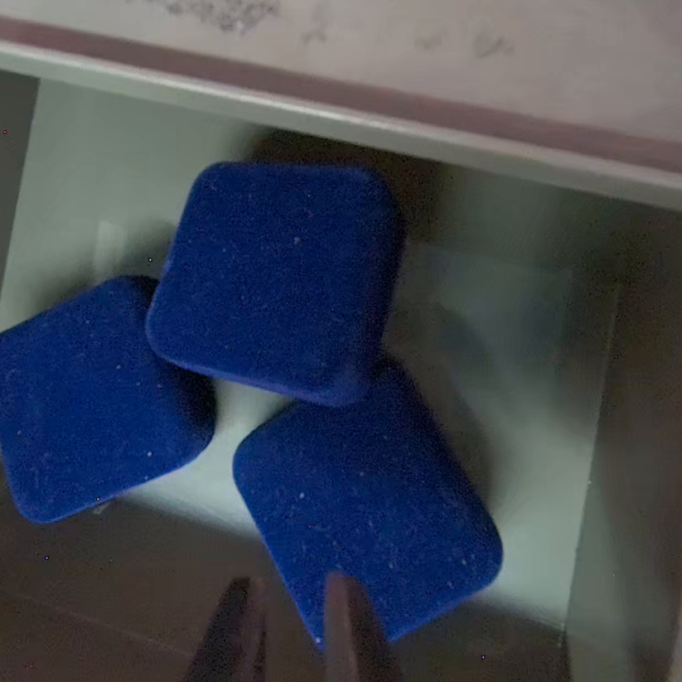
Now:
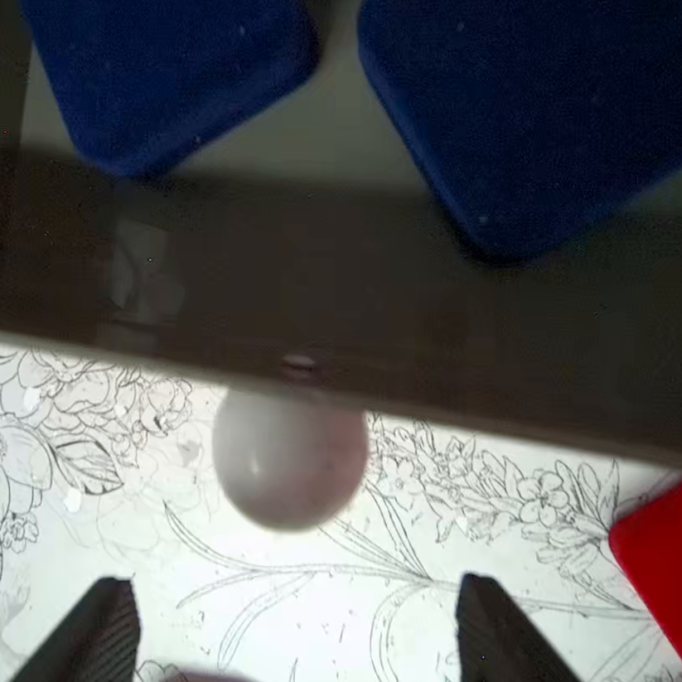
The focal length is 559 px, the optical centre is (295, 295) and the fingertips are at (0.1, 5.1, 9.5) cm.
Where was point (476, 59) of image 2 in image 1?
[313, 522]
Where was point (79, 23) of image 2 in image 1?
[25, 415]
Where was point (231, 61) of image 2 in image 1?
[138, 472]
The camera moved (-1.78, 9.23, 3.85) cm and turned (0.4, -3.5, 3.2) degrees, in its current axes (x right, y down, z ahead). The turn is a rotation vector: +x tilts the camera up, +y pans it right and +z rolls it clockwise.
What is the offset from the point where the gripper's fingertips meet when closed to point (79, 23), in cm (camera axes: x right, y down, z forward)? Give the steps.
Same point in image 1: (25, 415)
Lens distortion: small
With the camera's turn undone = (25, 415) rotated by (-0.4, 3.5, -3.2) degrees = (73, 429)
Disparity in y = 429 - 23 = 406 px
Pixels from centre = 429 - 295 = 134 px
Depth = (focal length · move down - pixels from centre · move ahead) / disparity = (559 · 9.23 - 134 · 3.85) / 406 = (5159.57 - 515.9) / 406 = 4643.67 / 406 = 11.4 cm
Right of the camera ≈ -4.4 cm
Down from the camera ≈ -5.2 cm
From the fingertips = (right, down, depth) - fingertips = (-4.4, -5.2, 11.4) - (0.1, 5.1, 9.5) = (-4.5, -10.3, 1.9) cm
If I closed now, would that point be between the fingertips? no
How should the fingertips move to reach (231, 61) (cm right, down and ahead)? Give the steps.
Same point in image 1: (138, 472)
Lens distortion: small
With the camera's turn undone = (138, 472) rotated by (-0.4, 3.5, -3.2) degrees = (184, 481)
Disparity in y = 481 - 61 = 420 px
Pixels from centre = 481 - 295 = 186 px
Depth = (focal length · move down - pixels from centre · move ahead) / disparity = (559 · 9.23 - 186 · 3.85) / 420 = (5159.57 - 716.1) / 420 = 4443.47 / 420 = 10.6 cm
Right of the camera ≈ -1.2 cm
Down from the camera ≈ -4.1 cm
From the fingertips = (right, down, depth) - fingertips = (-1.2, -4.1, 10.6) - (0.1, 5.1, 9.5) = (-1.3, -9.2, 1.1) cm
If I closed now, would that point be between the fingertips? no
